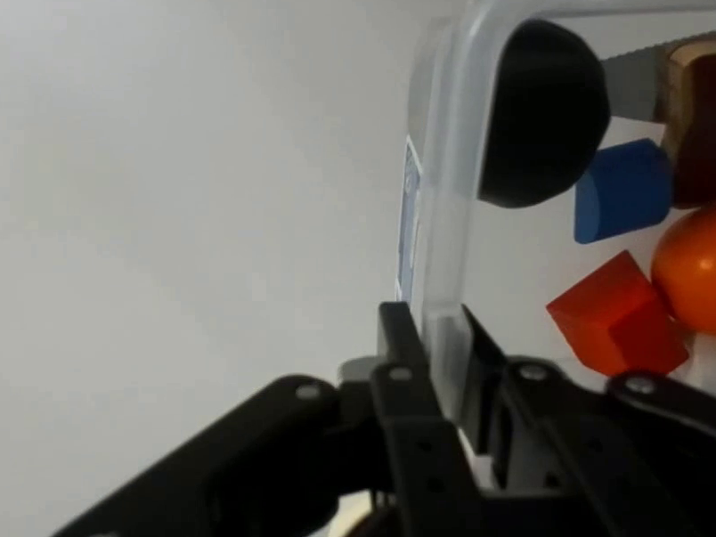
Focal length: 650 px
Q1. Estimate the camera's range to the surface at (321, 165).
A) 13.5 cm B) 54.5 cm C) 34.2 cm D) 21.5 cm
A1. C) 34.2 cm

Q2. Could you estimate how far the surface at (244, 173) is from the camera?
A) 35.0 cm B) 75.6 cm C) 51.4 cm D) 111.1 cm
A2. A) 35.0 cm

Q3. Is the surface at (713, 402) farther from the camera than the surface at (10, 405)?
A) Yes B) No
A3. B) No

